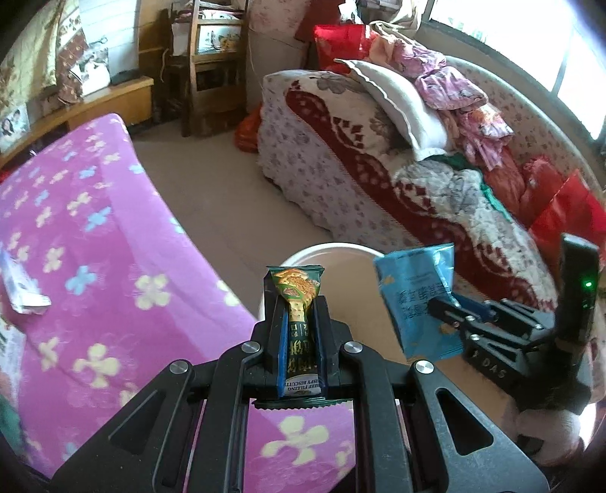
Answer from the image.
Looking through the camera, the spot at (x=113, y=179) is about 0.264 meters away.
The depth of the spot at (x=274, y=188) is 1.005 meters.
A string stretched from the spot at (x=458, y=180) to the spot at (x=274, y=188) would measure 0.739 meters.
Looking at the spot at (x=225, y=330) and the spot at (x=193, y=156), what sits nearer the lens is the spot at (x=225, y=330).
